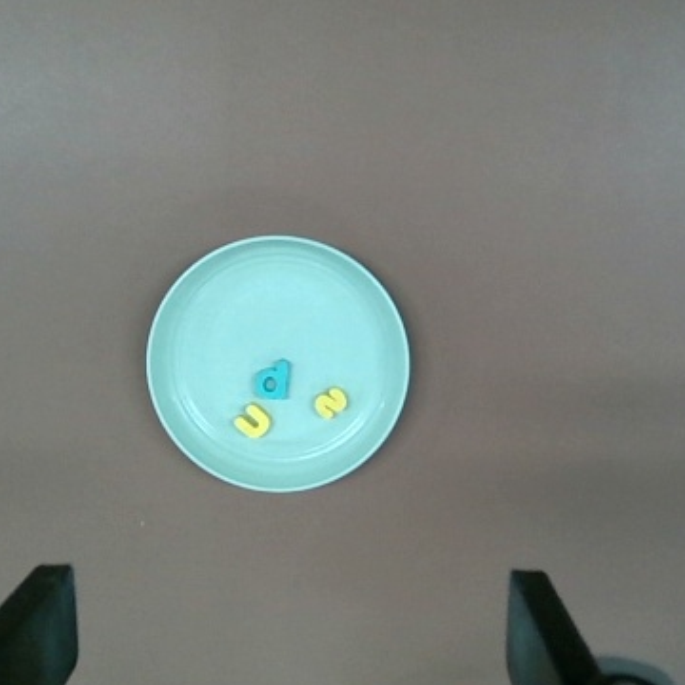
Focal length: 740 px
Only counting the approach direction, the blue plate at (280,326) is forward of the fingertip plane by 411 millimetres.
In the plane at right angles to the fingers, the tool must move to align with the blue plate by 37 millimetres left and 7 millimetres up.
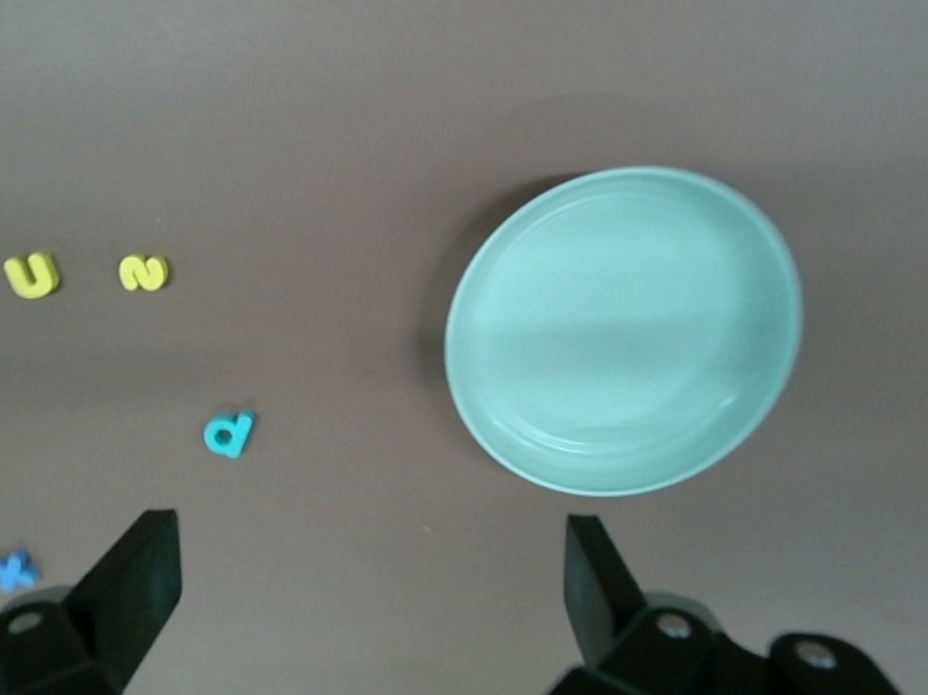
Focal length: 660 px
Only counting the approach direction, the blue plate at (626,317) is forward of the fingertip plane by 219 millimetres.
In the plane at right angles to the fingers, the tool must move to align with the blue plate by 132 millimetres right and 19 millimetres up.
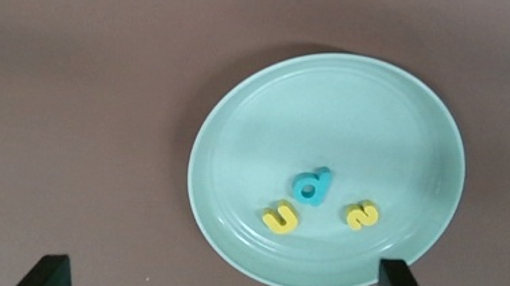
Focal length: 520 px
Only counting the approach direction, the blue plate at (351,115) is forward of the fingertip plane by 215 millimetres.
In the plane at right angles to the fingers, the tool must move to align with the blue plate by 76 millimetres right and 10 millimetres up.
